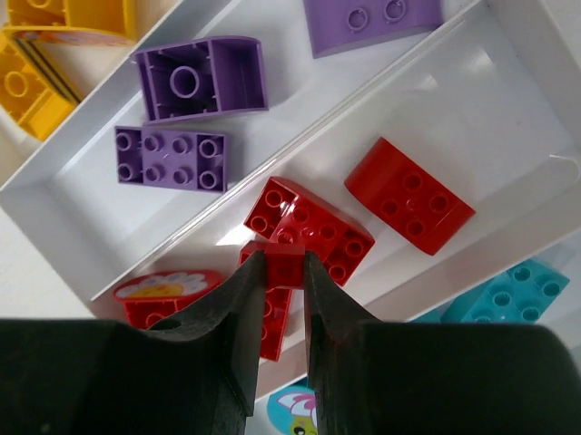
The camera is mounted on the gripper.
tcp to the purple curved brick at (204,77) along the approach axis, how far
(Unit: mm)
About 68 millimetres, forward only.
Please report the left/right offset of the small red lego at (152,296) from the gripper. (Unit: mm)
Looks like 72 millimetres to the left.
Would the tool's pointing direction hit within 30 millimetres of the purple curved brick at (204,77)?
no
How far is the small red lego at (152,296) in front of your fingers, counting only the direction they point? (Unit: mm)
Estimated 6 millimetres.
